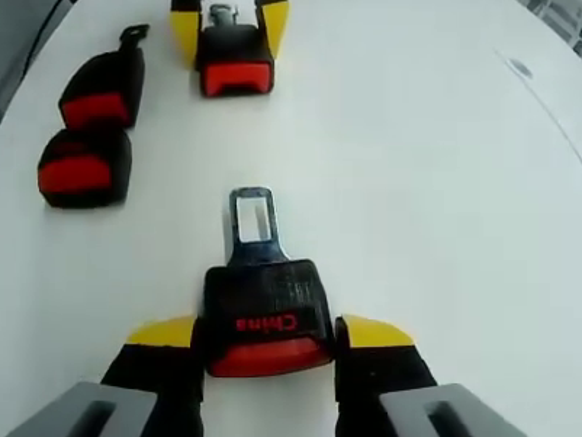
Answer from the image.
Looking at the spot at pixel (259, 147) and the spot at pixel (322, 427), what sits nearer the lens is the spot at pixel (322, 427).
The spot at pixel (322, 427) and the spot at pixel (138, 198) sit about 5.8 inches from each other.
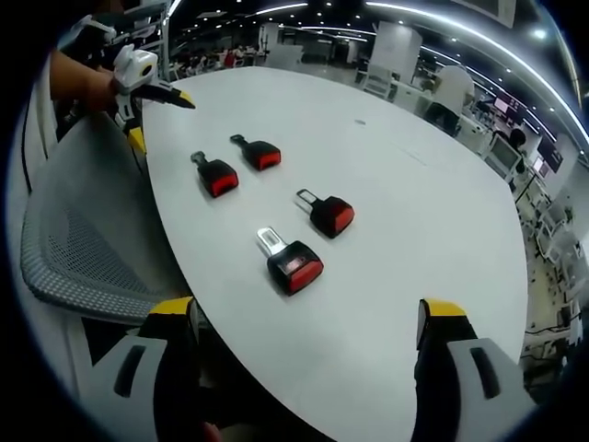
Looking at the spot at pixel (316, 379) and the spot at pixel (356, 262), what sits nearer the lens is the spot at pixel (316, 379).
The spot at pixel (225, 103) and the spot at pixel (316, 379) sit about 30.6 inches from each other.
